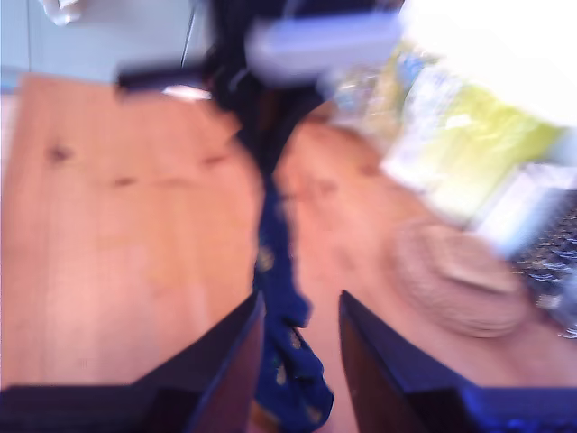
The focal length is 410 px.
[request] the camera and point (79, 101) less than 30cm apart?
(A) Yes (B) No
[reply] B
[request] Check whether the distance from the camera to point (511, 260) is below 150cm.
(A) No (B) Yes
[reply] B
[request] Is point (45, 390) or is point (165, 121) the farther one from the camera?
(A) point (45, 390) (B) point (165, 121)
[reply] B
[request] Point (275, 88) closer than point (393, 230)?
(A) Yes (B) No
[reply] A
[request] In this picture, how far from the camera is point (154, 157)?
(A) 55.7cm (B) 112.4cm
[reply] A
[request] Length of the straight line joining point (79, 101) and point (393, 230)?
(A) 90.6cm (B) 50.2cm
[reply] B
